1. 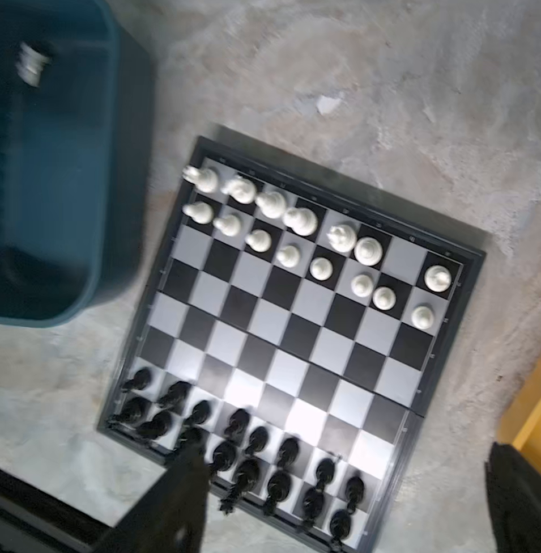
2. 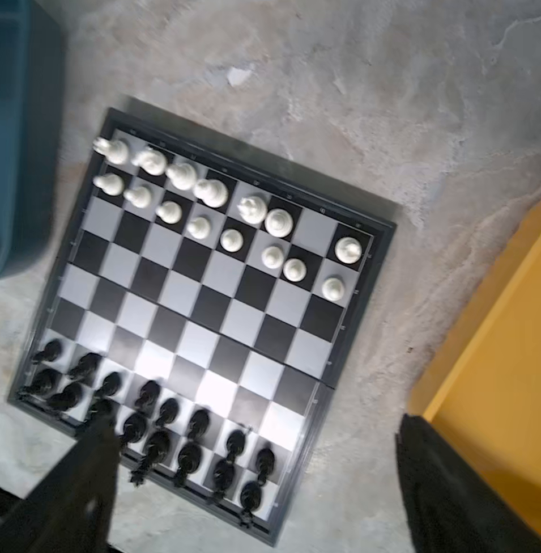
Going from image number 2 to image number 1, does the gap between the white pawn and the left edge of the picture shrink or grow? grow
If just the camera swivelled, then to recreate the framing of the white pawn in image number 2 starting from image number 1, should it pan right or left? right
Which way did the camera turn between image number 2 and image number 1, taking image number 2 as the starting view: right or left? left
